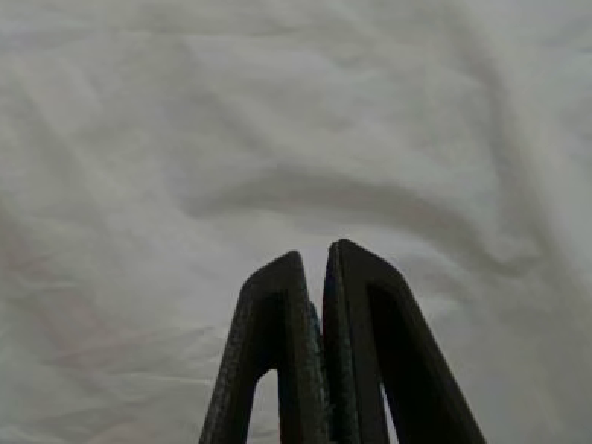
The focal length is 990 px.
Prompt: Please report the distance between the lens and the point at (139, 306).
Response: About 0.538 metres from the camera.

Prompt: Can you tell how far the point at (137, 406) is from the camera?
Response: Roughly 0.550 metres from the viewpoint.

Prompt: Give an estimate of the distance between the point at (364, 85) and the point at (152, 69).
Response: Just about 0.112 metres.

